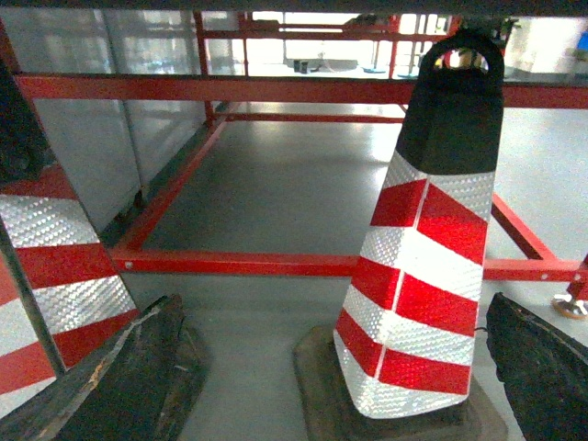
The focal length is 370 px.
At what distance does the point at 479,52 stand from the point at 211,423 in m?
0.70

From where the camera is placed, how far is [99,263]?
0.52m

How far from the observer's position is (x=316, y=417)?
0.66 meters

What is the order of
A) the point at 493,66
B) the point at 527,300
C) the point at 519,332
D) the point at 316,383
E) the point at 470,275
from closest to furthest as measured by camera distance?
1. the point at 519,332
2. the point at 493,66
3. the point at 470,275
4. the point at 316,383
5. the point at 527,300

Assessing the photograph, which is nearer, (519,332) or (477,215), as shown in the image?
(519,332)

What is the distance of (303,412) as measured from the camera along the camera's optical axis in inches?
26.77

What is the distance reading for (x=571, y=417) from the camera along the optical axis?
0.07m

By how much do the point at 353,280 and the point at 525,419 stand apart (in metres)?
0.56

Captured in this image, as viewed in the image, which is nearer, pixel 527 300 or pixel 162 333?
pixel 162 333

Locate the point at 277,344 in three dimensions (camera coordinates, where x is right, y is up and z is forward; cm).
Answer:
(-5.6, -25.3, 82.1)

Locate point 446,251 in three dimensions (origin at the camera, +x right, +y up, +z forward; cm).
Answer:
(18.9, -2.7, 48.2)

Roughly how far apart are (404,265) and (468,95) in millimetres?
219

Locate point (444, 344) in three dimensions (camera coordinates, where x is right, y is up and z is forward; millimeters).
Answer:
(211, -169, 548)

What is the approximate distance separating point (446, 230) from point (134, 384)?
1.473ft

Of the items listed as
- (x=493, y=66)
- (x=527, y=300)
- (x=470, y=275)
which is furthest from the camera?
(x=527, y=300)

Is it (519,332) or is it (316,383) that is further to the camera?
(316,383)

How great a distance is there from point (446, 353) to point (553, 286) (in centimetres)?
65.0

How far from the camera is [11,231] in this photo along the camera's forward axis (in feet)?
1.33

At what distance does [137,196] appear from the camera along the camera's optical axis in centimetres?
131.3

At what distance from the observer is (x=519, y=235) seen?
39.75 inches

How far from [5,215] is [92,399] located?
44.6 cm

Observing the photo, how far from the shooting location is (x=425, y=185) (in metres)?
0.45

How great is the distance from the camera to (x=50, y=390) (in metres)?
0.07
